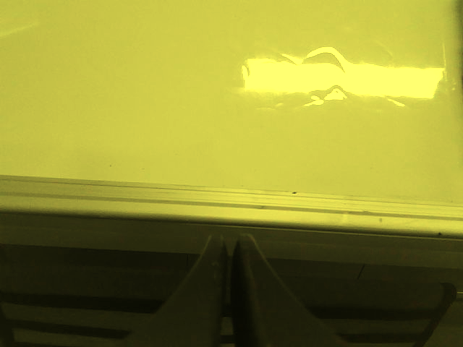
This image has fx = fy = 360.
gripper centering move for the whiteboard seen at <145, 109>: Left: 5.1 cm, up: 2.4 cm.
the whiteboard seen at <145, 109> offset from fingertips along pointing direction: 11.7 cm.
